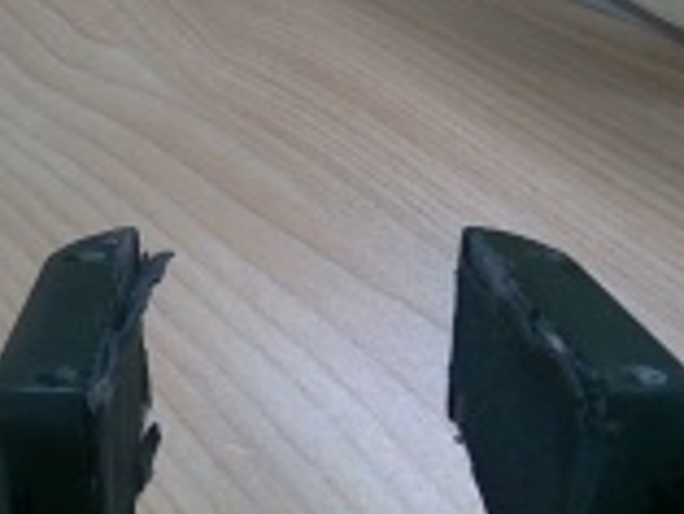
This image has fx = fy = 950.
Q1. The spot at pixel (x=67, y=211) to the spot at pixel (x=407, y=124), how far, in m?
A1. around 0.084 meters

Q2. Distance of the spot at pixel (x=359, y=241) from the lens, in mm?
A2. around 210 millimeters

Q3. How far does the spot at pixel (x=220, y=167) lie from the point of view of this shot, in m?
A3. around 0.226 meters

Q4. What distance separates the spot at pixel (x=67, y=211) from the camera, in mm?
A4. around 227 millimeters

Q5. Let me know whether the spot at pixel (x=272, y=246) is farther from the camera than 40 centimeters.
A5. no

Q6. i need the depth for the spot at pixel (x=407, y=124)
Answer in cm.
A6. around 22.4 centimeters

